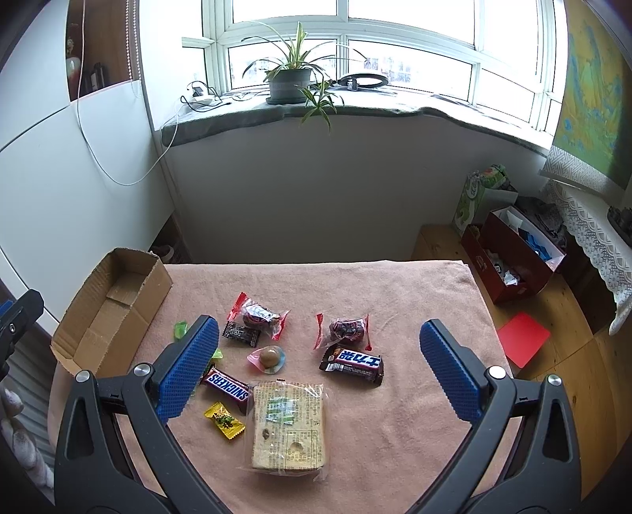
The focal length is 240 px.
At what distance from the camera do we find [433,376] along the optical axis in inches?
10.41

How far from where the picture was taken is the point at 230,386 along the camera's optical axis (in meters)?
0.248

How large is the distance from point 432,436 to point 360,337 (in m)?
0.168

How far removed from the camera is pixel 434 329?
9.4cm

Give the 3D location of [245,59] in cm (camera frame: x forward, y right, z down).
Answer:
(103.5, -41.0, -108.9)

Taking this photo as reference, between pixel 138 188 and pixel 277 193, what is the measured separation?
46.6 cm

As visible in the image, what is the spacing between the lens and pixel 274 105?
2.041 ft

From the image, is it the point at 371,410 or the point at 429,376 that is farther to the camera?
the point at 429,376

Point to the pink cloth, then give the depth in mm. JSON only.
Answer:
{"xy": [414, 301], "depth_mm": 357}

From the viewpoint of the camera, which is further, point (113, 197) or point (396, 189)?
point (396, 189)

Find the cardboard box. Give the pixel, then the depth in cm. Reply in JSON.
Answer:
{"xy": [154, 277], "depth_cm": 32.8}

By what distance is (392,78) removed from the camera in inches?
43.83

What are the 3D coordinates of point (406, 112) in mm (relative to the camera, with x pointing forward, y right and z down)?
(601, 262, -403)

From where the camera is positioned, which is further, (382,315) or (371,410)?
(382,315)

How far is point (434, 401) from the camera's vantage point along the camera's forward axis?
23.8 centimetres

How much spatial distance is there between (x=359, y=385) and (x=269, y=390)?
0.364 feet

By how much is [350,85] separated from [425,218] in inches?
27.76

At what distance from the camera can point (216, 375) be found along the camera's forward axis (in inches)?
10.10

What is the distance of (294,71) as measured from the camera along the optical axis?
57.0 cm
